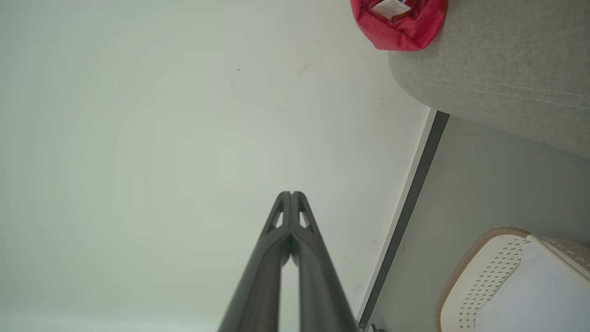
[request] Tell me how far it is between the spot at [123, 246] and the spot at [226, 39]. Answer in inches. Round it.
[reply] Around 30 inches, point to point.
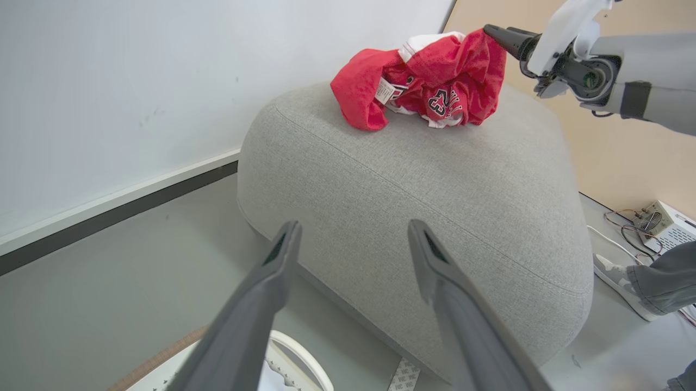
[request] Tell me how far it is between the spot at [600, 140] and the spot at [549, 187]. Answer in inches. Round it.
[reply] Around 41 inches, point to point.
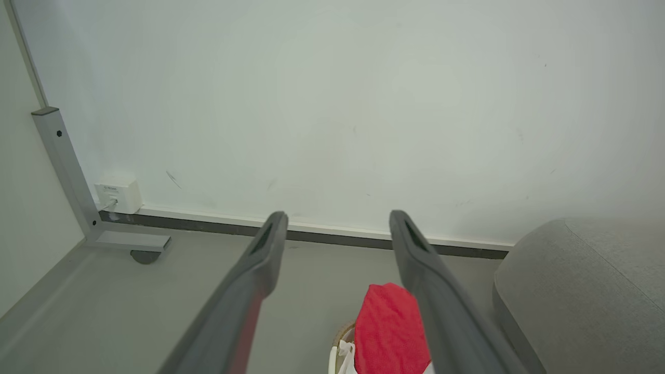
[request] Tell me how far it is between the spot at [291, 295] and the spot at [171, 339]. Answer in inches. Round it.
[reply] Around 11 inches, point to point.
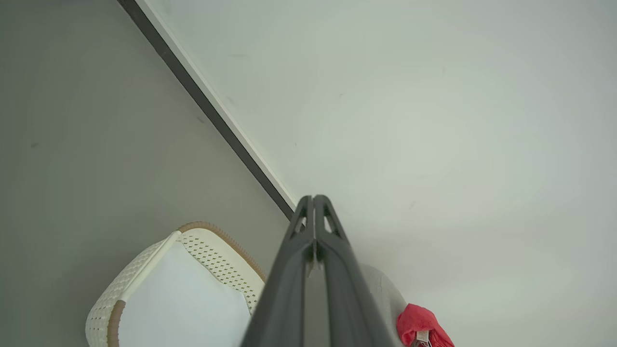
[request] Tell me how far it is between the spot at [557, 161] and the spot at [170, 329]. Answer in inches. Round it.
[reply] Around 39 inches, point to point.
